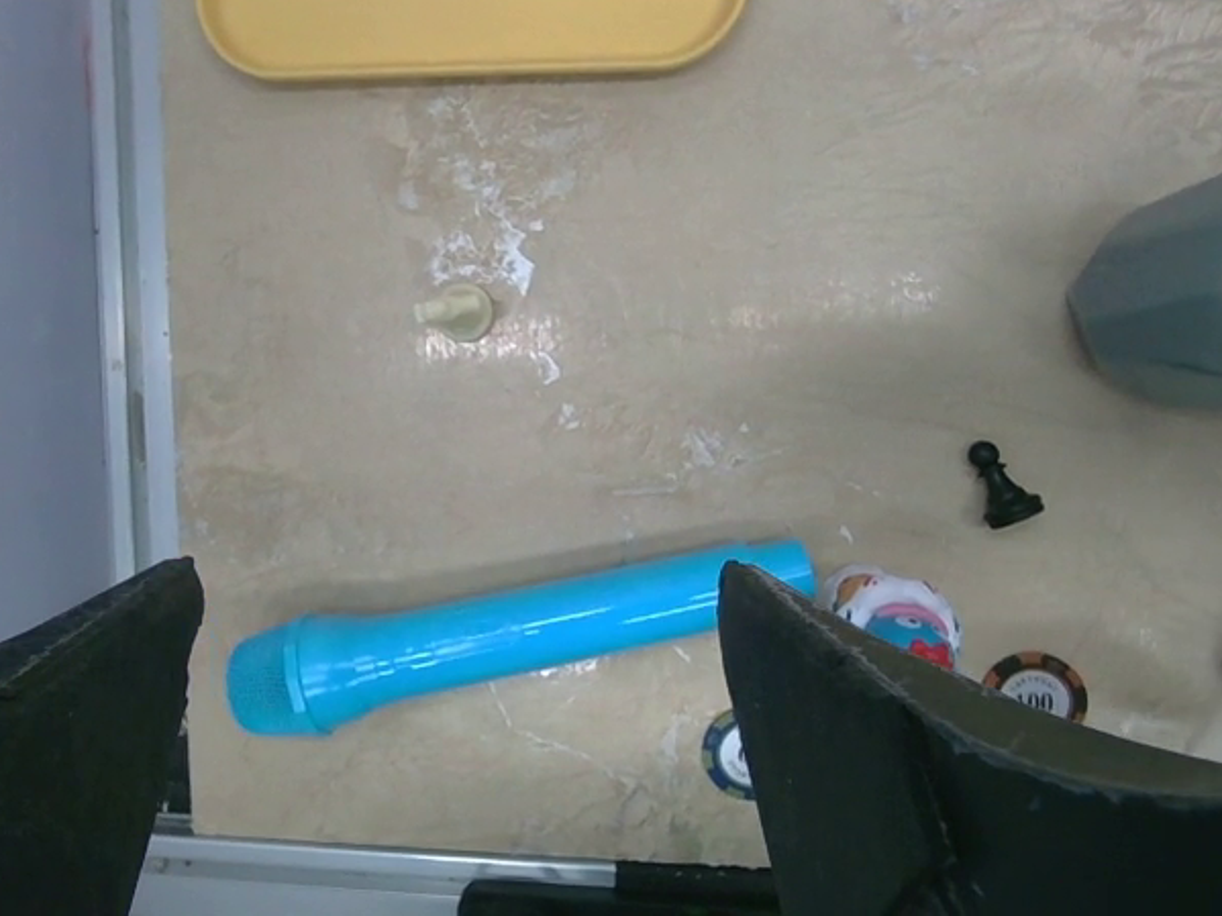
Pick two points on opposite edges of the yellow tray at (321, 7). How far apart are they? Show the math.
Real span: about 22.0 cm
Edges: (198, 9), (741, 9)
Span in the image = 741 - 198 = 543 px
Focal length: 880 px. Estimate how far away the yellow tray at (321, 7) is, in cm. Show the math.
Depth = focal length * real span / span in the image = 880 * 22.0 / 543 = 35.7 cm
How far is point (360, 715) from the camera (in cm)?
34.8
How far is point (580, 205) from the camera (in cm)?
35.5
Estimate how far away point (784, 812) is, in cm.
11.3
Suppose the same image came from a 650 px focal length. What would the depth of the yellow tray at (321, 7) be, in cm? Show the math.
Depth = focal length * real span / span in the image = 650 * 22.0 / 543 = 26.3 cm
